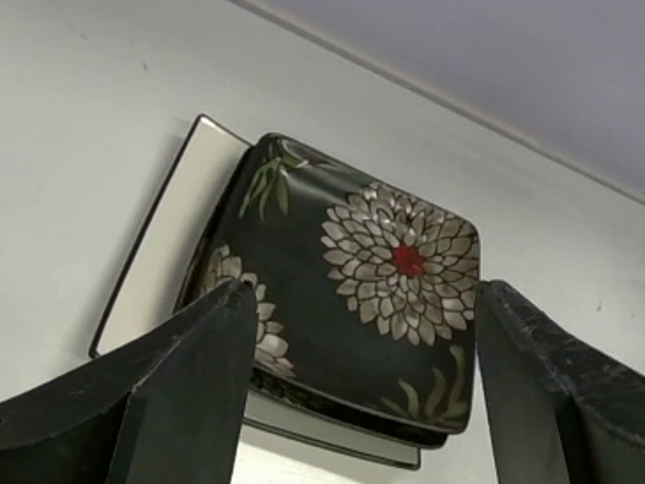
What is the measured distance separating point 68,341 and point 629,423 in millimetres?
377

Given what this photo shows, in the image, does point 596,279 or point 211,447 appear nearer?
point 211,447

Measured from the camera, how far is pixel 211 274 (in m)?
0.425

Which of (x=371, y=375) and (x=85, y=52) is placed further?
(x=85, y=52)

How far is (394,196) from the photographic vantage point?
1.698ft

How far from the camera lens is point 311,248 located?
18.31 inches

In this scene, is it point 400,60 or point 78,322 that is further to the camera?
point 400,60

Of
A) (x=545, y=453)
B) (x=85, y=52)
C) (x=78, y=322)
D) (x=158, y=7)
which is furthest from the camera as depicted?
(x=158, y=7)

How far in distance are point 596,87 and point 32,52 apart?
553 mm

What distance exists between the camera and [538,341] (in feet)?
0.336

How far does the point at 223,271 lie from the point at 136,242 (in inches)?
2.41

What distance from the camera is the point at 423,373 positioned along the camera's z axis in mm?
439

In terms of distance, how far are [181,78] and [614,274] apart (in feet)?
1.480

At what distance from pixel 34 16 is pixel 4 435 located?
1.737ft

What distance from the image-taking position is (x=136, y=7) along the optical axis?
1.936ft

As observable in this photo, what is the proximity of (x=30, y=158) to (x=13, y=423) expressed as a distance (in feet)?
1.374

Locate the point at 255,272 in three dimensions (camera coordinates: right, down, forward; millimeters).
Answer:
(-41, 19, 437)

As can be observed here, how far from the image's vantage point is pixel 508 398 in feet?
0.360

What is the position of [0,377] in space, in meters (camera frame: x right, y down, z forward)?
(-0.166, 0.070, 0.378)

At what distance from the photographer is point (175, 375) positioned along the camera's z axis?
10.0 cm

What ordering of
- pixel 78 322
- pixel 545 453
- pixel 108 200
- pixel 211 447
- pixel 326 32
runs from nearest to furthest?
1. pixel 545 453
2. pixel 211 447
3. pixel 78 322
4. pixel 108 200
5. pixel 326 32

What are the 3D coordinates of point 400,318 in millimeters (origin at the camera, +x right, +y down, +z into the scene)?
(52, 51, 459)

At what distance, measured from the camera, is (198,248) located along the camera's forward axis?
443 mm
